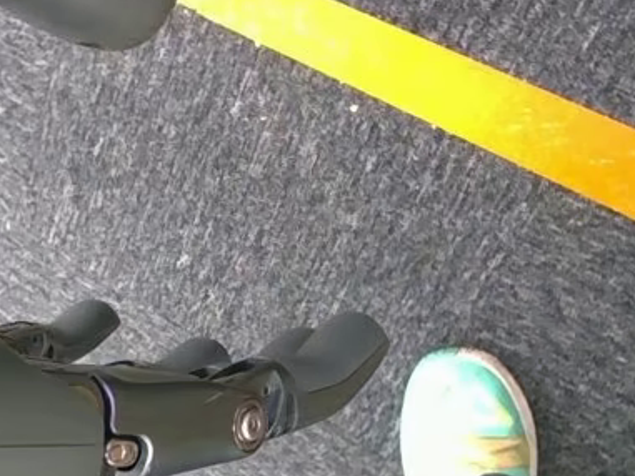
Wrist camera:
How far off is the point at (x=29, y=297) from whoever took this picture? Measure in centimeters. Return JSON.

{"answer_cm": 67.3}

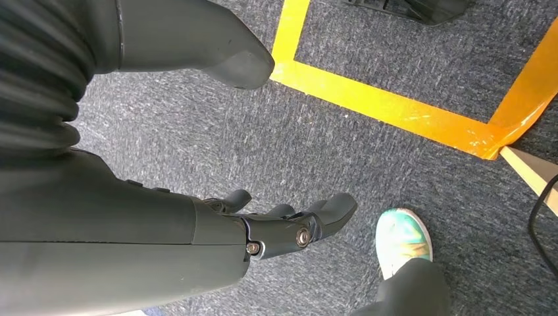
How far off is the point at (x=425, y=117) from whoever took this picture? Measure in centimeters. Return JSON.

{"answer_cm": 48.9}

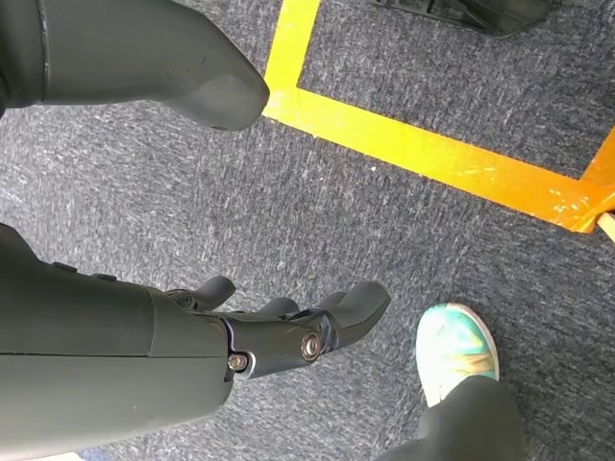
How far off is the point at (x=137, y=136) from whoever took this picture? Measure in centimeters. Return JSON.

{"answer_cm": 68.7}

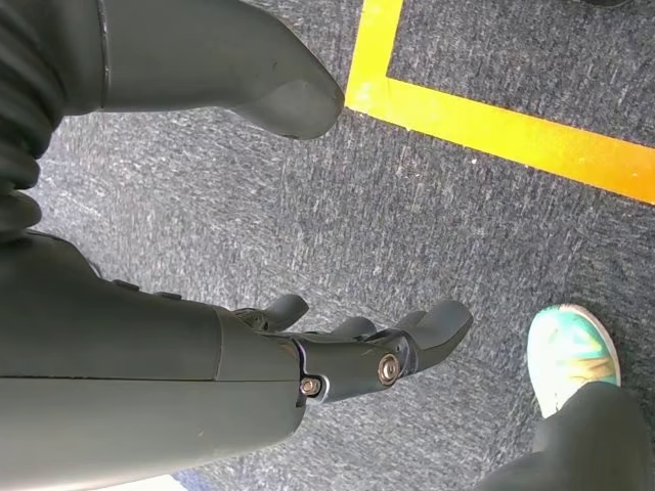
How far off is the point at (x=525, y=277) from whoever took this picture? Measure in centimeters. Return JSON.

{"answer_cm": 52.3}

